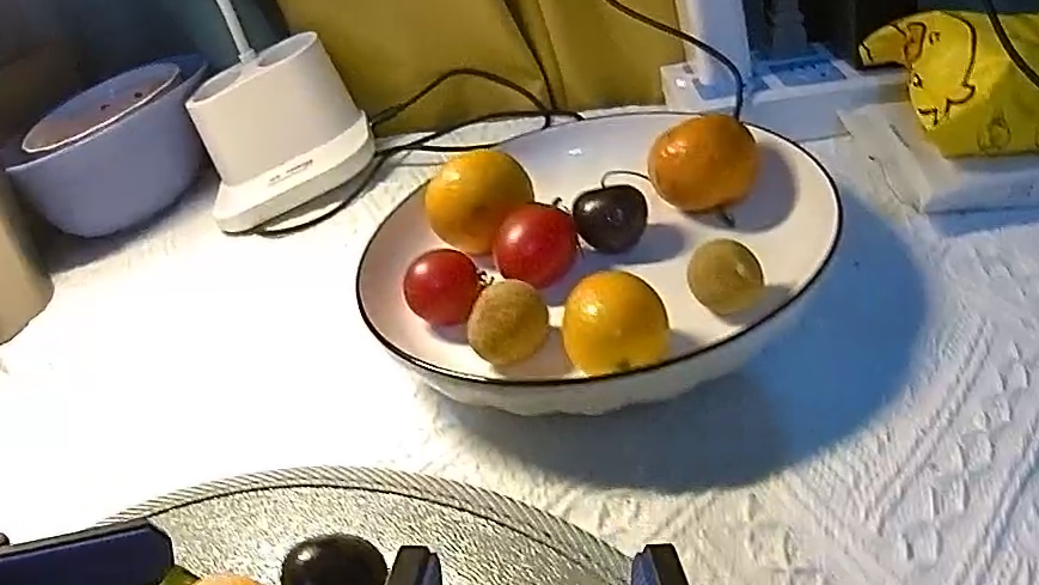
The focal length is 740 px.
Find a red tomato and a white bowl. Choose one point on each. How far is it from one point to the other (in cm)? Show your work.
Red tomato: at (441, 284), depth ≈ 25.6 cm
White bowl: at (787, 224), depth ≈ 26.4 cm
Offset in the image plane ≈ 13.1 cm
Depth offset = 26.4 - 25.6 = 0.8 cm
Straight-line distance = √(offset in the image plane² + depth offset²) = √(13.1² + 0.8²) = 13.1 cm
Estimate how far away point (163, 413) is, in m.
0.278
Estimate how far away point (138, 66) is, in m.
0.462
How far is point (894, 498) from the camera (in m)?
0.178
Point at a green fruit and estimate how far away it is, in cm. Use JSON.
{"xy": [727, 278], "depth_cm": 22.7}
